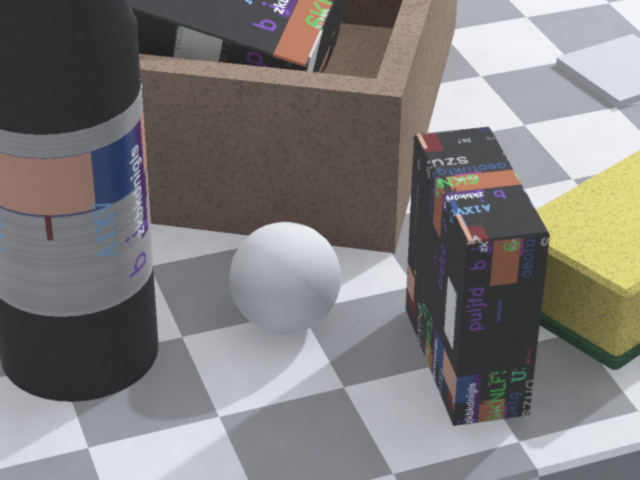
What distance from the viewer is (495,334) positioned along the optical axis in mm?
547

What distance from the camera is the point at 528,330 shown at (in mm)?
549

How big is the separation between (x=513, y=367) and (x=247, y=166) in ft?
0.494

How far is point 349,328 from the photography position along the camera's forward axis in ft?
2.017

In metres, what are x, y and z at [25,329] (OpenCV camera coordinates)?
(-0.105, 0.032, 0.563)

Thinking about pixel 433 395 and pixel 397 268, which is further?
pixel 397 268

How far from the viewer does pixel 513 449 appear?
0.560 metres

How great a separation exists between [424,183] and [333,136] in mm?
70

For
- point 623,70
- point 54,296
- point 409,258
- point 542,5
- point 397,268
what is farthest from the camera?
point 542,5

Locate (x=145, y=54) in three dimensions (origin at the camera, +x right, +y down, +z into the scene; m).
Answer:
(-0.072, -0.077, 0.652)

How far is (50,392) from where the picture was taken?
1.895ft

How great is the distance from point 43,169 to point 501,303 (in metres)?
0.161

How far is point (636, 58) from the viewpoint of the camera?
2.565ft

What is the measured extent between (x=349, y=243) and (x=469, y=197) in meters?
0.122

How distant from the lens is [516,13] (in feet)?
2.719

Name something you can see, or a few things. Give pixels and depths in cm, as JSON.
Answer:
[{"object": "ball", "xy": [285, 277], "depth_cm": 58.4}, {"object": "box", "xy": [474, 274], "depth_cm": 53.0}]

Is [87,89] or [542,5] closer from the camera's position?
[87,89]

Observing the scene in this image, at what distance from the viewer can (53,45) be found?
0.497 metres
